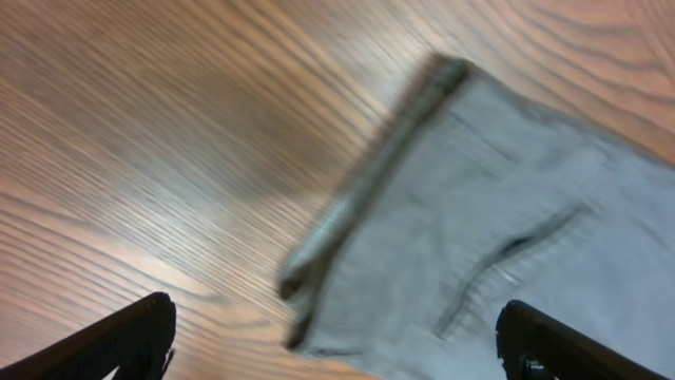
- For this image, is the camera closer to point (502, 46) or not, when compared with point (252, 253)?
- Yes.
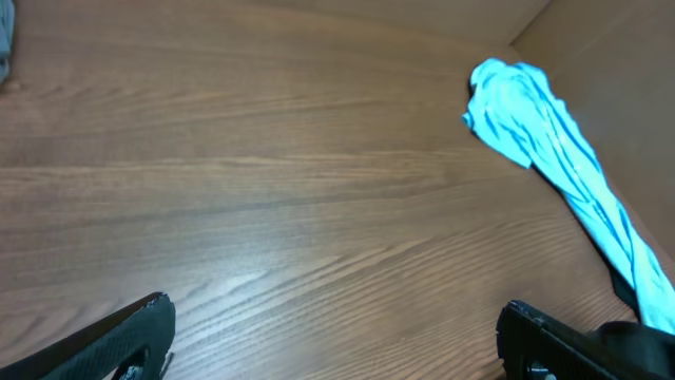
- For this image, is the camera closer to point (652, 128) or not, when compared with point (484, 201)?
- No.
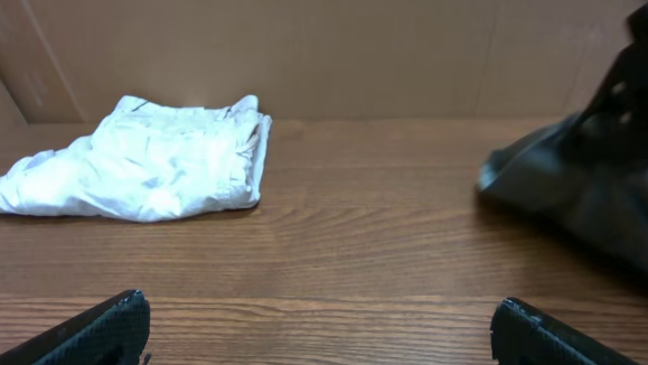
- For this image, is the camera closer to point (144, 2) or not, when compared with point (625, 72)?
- No.
